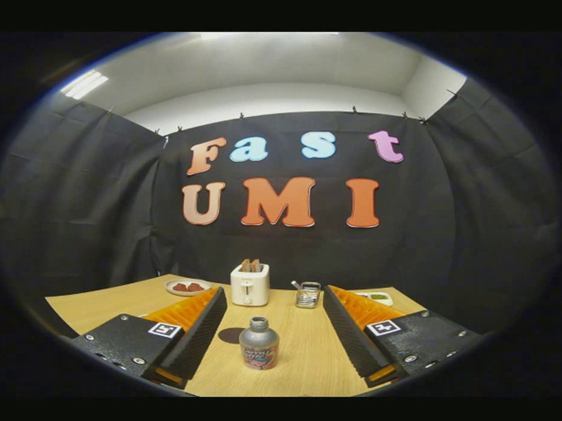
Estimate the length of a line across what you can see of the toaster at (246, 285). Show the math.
Real size: about 14.2 cm
Edges: (230, 285), (269, 285)
Size in the image = 269 - 230 = 39 px
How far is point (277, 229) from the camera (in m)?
0.965
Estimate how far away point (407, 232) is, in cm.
82.1
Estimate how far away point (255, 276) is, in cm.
67.0
